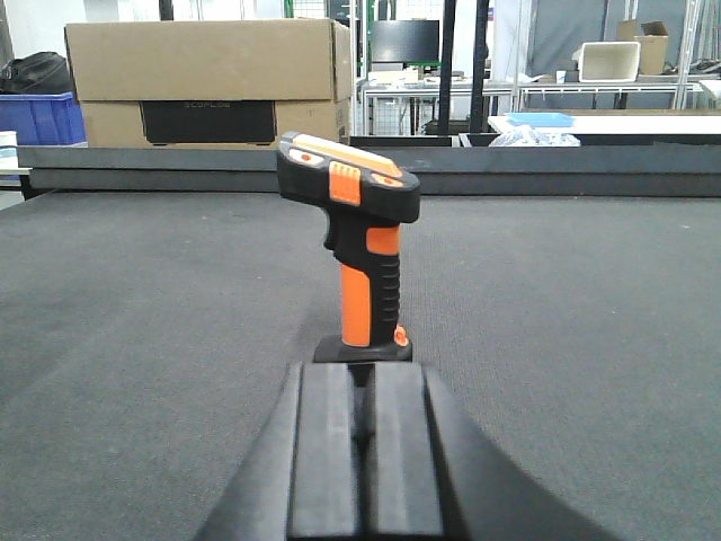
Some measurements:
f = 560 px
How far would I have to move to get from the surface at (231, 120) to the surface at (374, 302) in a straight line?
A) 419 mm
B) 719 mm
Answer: B
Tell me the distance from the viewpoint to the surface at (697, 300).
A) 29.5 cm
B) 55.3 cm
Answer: B
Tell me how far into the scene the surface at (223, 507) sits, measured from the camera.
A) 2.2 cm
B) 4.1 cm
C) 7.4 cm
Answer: C
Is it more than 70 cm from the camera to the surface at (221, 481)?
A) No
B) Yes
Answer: A
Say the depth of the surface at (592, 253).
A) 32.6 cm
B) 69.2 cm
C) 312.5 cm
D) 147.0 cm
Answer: B
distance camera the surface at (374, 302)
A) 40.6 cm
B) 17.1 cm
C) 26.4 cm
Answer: A
